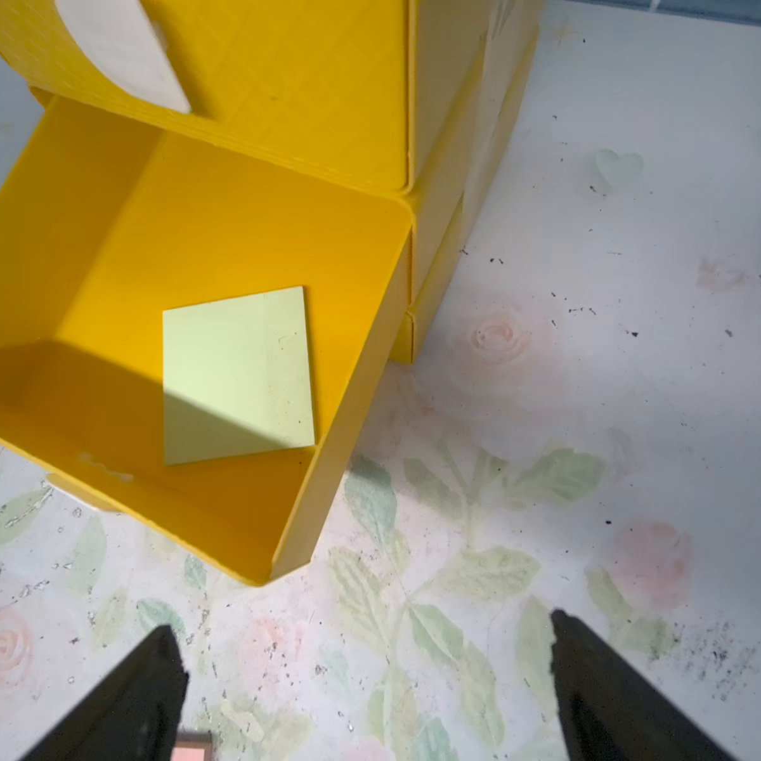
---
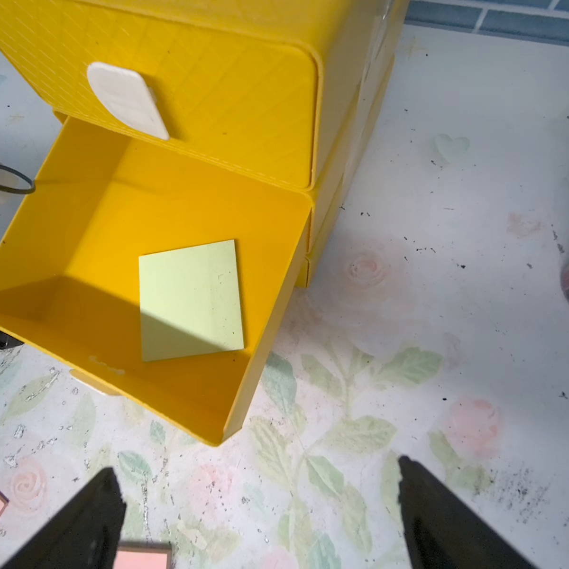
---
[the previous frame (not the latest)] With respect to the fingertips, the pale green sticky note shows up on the left side of the frame.
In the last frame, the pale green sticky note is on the left.
